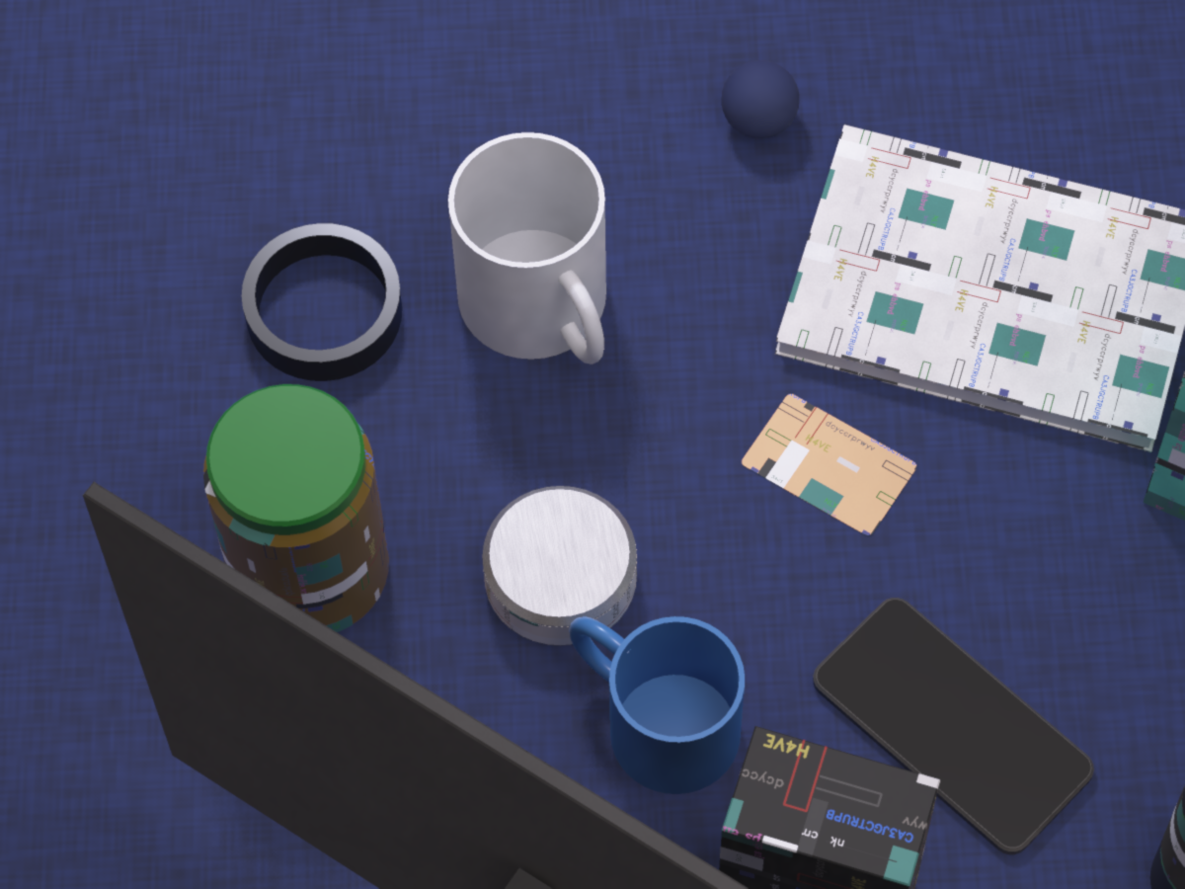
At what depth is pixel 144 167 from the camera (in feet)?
6.484

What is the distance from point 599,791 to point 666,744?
0.081m

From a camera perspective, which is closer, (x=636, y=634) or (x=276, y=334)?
(x=636, y=634)

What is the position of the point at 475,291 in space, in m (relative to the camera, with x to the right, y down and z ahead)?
(-0.066, -0.086, 1.870)

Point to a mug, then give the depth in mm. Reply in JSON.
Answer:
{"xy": [669, 699], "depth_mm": 1816}

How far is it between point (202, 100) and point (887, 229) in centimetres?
42.0

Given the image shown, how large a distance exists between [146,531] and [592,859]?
237 millimetres

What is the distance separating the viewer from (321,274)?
1943mm

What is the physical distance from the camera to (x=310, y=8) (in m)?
2.026

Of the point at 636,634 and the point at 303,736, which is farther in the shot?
the point at 636,634

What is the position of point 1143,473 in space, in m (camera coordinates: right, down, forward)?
(0.312, 0.017, 1.879)

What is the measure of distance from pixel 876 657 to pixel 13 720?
47.5 cm

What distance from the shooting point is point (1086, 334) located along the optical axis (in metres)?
1.900

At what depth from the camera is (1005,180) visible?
6.387 ft

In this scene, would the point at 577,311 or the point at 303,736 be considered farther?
the point at 577,311

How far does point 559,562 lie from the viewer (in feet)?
5.970

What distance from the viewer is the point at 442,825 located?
1.509 meters

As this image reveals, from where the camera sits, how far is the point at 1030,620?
183.9cm
